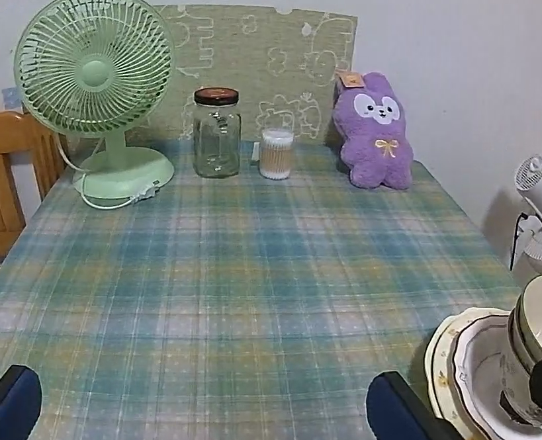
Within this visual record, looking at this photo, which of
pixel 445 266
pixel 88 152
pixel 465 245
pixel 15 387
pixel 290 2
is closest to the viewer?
pixel 15 387

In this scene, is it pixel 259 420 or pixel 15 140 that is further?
pixel 15 140

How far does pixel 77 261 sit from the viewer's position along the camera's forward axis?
1.506 feet

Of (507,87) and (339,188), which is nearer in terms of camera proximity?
(339,188)

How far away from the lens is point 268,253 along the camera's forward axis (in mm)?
508

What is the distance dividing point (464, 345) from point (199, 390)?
246mm

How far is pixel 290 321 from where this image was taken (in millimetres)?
411

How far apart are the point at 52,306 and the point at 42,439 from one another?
0.167m

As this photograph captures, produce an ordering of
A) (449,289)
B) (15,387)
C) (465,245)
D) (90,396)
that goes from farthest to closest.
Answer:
(465,245)
(449,289)
(90,396)
(15,387)

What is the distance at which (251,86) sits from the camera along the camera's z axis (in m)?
0.734

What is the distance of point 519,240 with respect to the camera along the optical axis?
31.58 inches

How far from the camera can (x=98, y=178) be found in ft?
1.988

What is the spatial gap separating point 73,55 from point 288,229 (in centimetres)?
36.5

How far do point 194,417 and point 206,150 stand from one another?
443 millimetres

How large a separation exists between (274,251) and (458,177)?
597 mm

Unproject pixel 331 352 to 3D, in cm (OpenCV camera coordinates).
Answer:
(6.2, 12.7, 38.0)

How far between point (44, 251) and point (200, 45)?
450mm

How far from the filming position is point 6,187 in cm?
73.2

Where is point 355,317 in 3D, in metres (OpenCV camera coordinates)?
(0.093, 0.102, 0.424)

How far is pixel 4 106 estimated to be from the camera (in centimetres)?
66.6

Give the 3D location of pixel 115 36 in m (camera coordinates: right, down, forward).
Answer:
(-0.183, -0.234, 0.444)

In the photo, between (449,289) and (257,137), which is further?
(257,137)

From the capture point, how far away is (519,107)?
80.7cm
